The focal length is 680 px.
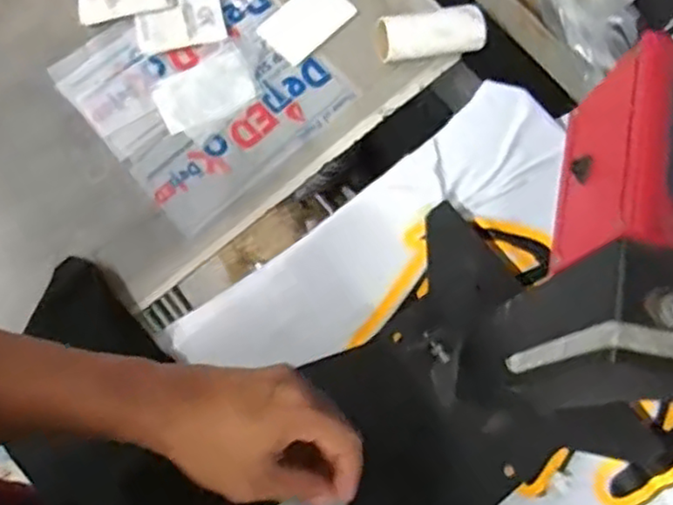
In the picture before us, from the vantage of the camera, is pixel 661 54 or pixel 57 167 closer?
pixel 661 54

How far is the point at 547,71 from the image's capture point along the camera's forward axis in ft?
2.516

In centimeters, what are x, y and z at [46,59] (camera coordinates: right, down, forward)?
(-29.8, -19.8, 67.7)

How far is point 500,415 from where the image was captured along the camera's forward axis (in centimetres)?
62.1

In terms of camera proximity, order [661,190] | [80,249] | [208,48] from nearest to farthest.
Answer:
[661,190] < [80,249] < [208,48]

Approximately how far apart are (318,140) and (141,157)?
0.585 feet

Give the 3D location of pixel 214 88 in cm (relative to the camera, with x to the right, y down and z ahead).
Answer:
(-12.6, -16.7, 68.8)

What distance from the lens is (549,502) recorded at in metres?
0.622

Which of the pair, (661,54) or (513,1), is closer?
(661,54)

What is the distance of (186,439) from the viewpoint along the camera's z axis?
369 mm

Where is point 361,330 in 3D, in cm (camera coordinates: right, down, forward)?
(2.2, 7.4, 63.9)

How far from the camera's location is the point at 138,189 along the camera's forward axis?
2.135ft

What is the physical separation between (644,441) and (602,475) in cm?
5.8

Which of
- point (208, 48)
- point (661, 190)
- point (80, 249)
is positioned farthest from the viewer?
point (208, 48)

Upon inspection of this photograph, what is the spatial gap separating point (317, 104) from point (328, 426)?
1.306 ft

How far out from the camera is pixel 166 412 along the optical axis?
366mm

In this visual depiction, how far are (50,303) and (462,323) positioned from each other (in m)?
0.382

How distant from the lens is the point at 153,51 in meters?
0.694

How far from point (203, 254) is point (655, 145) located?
0.404 metres

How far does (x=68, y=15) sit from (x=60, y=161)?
0.529ft

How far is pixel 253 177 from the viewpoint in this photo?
673 millimetres

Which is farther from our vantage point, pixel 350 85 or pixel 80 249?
pixel 350 85

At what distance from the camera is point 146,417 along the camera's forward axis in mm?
364
